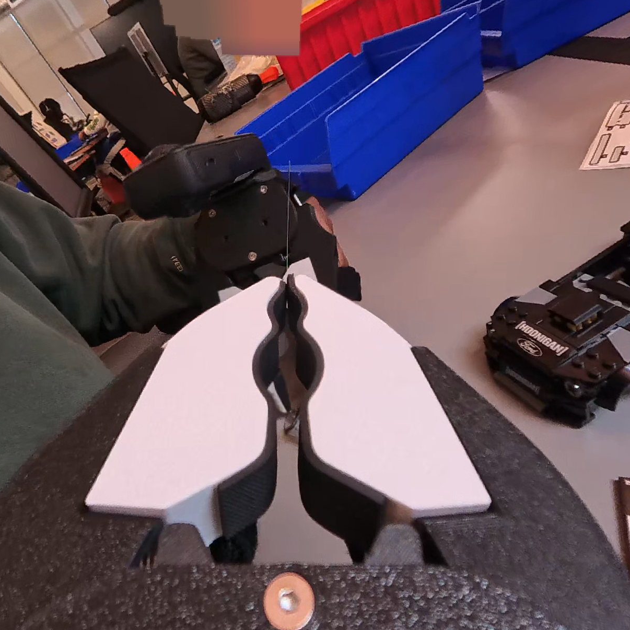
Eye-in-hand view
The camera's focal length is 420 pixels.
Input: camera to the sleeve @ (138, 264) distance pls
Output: approximately 43.3 centimeters
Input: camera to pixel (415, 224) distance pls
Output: approximately 40.1 centimeters
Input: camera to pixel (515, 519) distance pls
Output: approximately 6.5 centimeters
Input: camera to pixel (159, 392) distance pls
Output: approximately 8.2 centimeters
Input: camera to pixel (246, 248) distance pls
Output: approximately 26.9 centimeters
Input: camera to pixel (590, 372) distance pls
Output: approximately 19.6 centimeters
